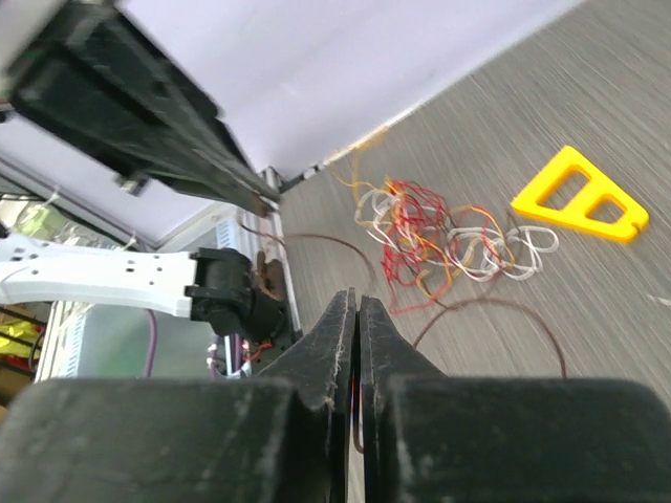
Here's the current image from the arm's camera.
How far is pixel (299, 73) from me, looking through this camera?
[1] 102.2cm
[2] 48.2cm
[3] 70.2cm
3
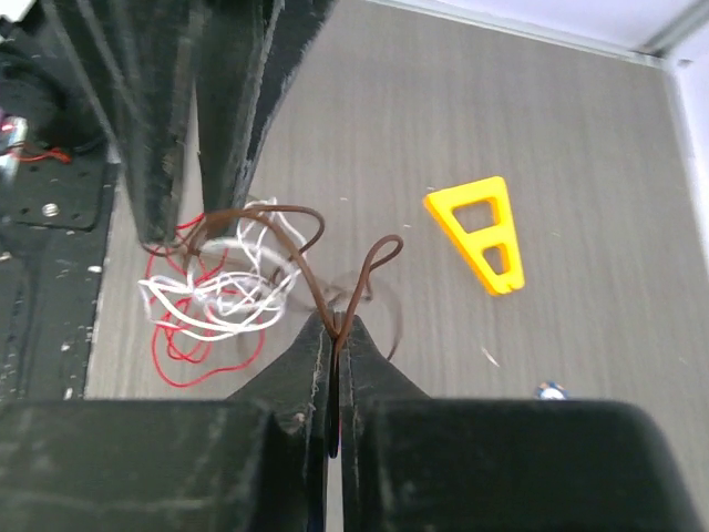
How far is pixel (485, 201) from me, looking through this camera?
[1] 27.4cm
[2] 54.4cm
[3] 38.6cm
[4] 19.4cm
2
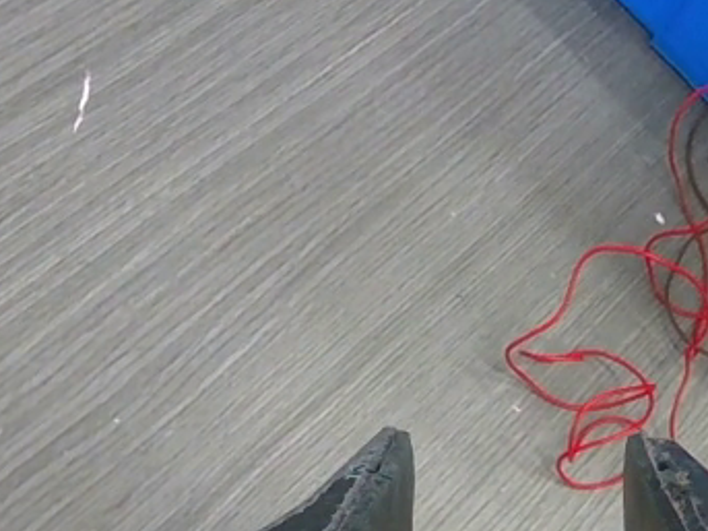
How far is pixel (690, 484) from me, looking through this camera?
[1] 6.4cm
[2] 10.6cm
2
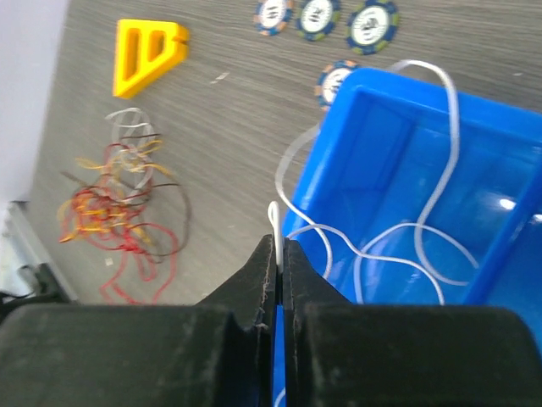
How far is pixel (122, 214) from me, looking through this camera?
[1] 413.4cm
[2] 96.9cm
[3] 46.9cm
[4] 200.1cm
3
